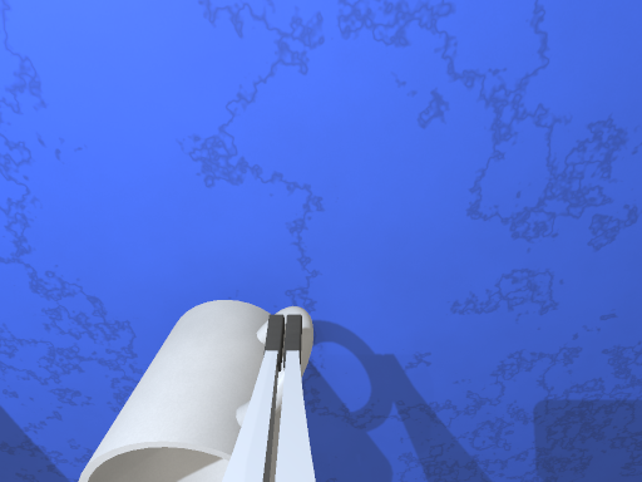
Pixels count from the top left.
The range from the camera to the mug at (194, 398) is 12.1 cm.
The camera depth at the point at (398, 291) is 18.0 cm.
Along the camera's viewing axis, the point at (561, 279) is 17.8 cm out.
Measured from the camera, the point at (29, 102) is 13.7 cm away.
Along the camera's viewing axis, the point at (574, 35) is 13.0 cm out.
